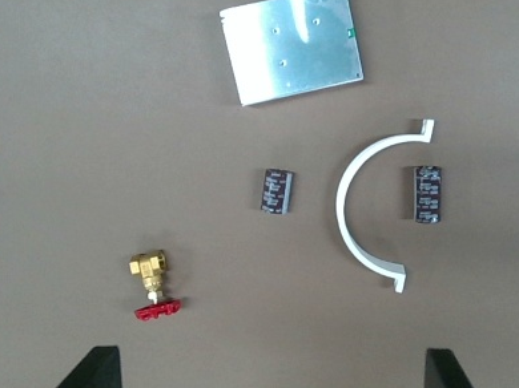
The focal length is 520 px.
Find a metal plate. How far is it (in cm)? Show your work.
Pixel: (293, 43)
Opposite edges: (231, 58), (354, 31)
Span in the image = √((354 - 231)² + (58 - 31)²) = 126 px
Real span ≈ 12.9 cm
Distance = focal length × real span / span in the image = 520 × 12.9 / 126 = 53.2 cm
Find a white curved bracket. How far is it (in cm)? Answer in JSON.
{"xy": [385, 269], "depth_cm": 58.7}
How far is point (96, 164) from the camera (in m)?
0.586
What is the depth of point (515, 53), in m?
0.569
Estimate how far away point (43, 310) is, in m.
0.615
